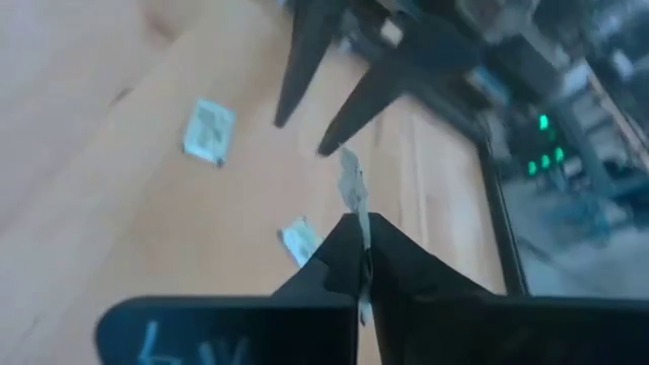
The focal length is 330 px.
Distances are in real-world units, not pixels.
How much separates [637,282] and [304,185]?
3429 millimetres

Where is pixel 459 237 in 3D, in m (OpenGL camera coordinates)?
(0.179, -0.072, -0.427)

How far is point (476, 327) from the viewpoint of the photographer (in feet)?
0.13

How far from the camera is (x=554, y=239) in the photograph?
2788 mm

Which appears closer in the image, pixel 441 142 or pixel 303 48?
pixel 303 48

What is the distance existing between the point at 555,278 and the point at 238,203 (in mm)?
2952

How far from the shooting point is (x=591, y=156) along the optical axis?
2732 millimetres

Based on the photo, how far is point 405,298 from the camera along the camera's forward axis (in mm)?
62

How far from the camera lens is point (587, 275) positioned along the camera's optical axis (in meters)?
2.74

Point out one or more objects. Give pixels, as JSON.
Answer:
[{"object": "small flat packet", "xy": [353, 188]}]

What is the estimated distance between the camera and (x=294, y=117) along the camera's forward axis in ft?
1.16

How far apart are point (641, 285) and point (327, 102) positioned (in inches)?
133.40

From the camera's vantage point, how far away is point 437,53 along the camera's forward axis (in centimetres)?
14.4

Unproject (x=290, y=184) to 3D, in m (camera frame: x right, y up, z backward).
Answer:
(-0.029, -0.002, -0.304)

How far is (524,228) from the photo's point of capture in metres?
2.56

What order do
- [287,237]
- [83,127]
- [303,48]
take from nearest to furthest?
[303,48] < [83,127] < [287,237]

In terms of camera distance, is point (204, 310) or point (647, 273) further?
point (647, 273)

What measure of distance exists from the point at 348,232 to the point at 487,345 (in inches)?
2.13
